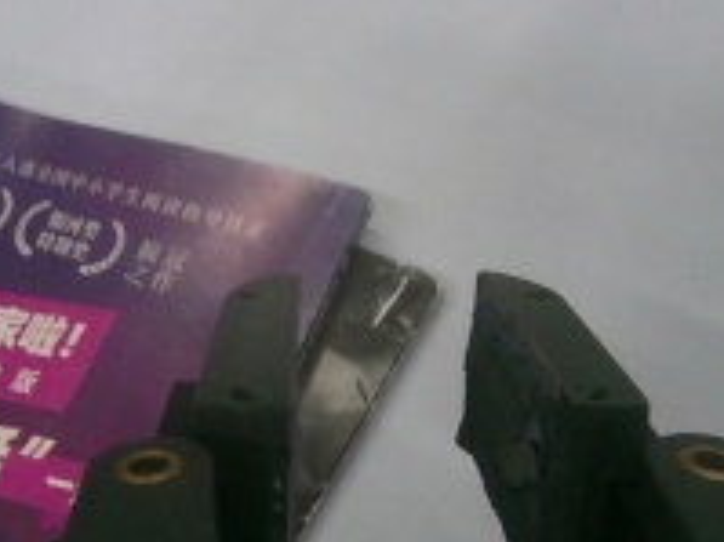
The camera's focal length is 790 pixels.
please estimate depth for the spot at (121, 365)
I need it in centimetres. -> The distance from the camera to the spot at (121, 365) is 14.5 centimetres.
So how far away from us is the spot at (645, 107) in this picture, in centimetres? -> The spot at (645, 107) sits 17.3 centimetres from the camera.
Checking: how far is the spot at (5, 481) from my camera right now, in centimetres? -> The spot at (5, 481) lies at roughly 13.8 centimetres from the camera.
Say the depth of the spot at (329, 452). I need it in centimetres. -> Relative to the camera, the spot at (329, 452) sits at a depth of 14.4 centimetres.
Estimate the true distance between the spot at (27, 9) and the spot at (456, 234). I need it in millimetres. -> Measured in 3D, the distance from the spot at (27, 9) to the spot at (456, 234) is 149 millimetres.
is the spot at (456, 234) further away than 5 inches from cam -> Yes
